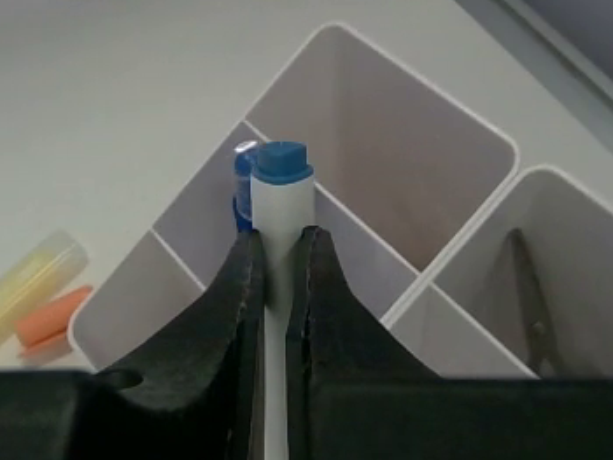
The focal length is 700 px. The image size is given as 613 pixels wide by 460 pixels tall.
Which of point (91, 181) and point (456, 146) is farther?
point (91, 181)

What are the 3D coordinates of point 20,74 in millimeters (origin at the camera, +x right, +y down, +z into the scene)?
(-188, -102, 445)

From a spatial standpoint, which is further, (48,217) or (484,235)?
(48,217)

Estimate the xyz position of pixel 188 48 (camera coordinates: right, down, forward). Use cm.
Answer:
(-7.8, -12.0, 44.7)

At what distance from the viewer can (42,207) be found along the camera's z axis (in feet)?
1.271

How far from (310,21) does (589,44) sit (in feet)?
0.613

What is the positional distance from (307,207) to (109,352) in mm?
165

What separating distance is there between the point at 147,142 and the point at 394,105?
0.637 feet

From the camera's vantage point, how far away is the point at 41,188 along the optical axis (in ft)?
1.293

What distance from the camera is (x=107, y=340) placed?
280mm

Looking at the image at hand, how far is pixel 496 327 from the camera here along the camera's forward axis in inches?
10.87

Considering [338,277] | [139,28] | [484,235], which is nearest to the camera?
[338,277]

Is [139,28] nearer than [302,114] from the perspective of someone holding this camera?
No

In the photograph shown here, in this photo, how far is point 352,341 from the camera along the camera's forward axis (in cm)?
9.0

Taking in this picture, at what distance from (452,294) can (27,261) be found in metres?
0.225

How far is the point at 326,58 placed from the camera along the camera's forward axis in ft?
0.877

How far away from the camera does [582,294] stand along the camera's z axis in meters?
0.235

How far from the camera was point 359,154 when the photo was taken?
0.303 m

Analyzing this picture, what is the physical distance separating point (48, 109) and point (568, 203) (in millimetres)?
329

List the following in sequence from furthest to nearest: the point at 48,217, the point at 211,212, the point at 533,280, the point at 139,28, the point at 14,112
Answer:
the point at 139,28
the point at 14,112
the point at 48,217
the point at 211,212
the point at 533,280

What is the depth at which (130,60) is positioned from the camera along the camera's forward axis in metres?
0.444

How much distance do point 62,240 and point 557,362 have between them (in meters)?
0.248

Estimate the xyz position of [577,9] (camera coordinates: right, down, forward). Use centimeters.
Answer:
(18.1, -14.7, 44.8)
